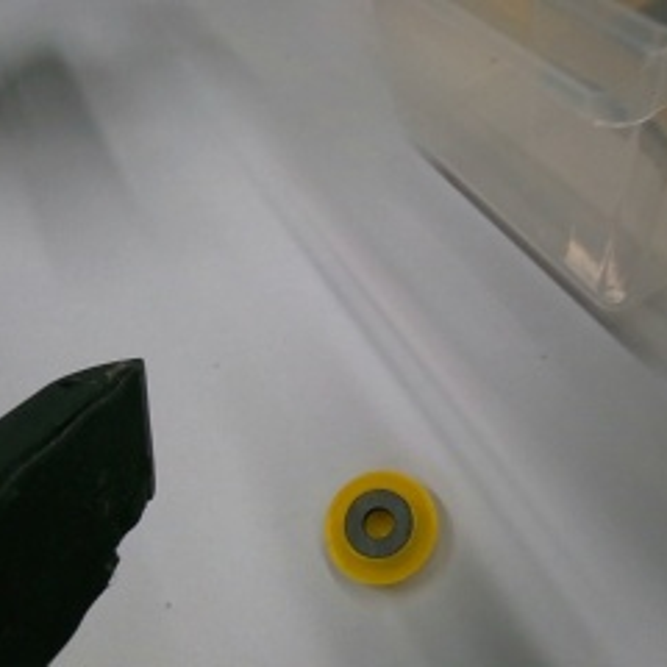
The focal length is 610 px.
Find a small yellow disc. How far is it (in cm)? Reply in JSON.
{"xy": [384, 515], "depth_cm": 16.0}
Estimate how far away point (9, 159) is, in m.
0.283
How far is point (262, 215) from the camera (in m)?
0.237
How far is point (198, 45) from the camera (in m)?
0.316
